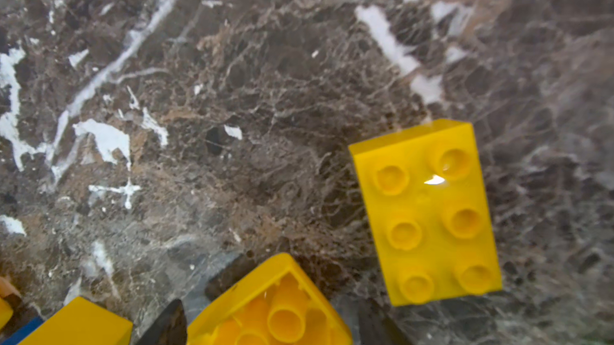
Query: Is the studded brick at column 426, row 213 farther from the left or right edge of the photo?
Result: left
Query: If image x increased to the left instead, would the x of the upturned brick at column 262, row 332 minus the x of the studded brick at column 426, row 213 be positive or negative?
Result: positive
